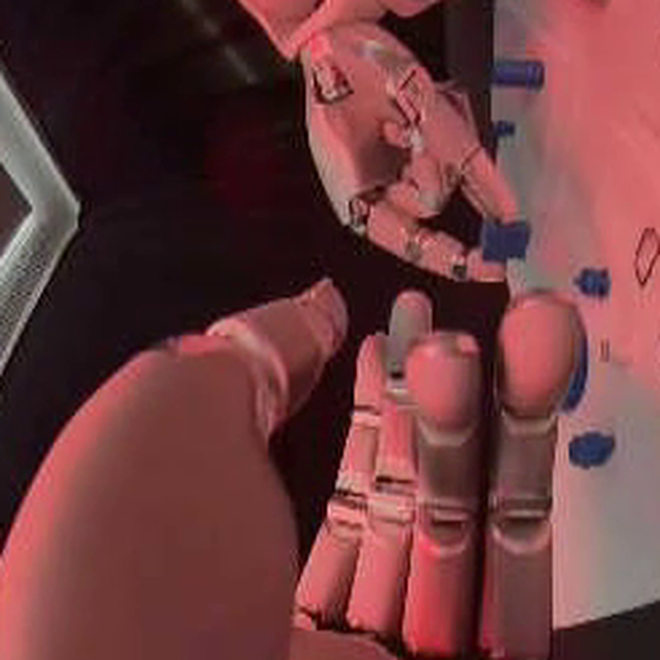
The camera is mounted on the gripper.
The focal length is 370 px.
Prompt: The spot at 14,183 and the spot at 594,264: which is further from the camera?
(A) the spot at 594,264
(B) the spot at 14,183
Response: (B)

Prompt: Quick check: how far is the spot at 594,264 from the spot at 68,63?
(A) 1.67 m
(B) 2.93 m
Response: (A)

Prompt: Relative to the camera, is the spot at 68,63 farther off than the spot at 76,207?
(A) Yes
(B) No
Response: (B)

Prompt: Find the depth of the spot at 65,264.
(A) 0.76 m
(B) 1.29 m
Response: (B)

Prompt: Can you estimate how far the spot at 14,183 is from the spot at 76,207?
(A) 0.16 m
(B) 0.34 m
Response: (B)

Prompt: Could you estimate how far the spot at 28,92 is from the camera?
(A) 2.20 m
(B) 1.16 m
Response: (B)

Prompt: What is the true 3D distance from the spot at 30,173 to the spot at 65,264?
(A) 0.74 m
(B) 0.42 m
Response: (B)

